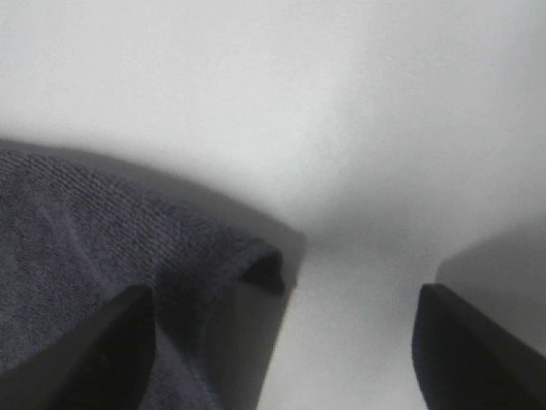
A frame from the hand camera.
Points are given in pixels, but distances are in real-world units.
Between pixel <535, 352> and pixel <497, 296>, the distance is 1.1 inches.
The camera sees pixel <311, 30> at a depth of 4.5 inches.
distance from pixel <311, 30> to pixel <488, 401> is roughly 3.4 inches
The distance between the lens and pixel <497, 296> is 4.5 inches.
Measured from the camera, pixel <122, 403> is 4.0 inches away.
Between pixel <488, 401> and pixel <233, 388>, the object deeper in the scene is pixel <233, 388>.
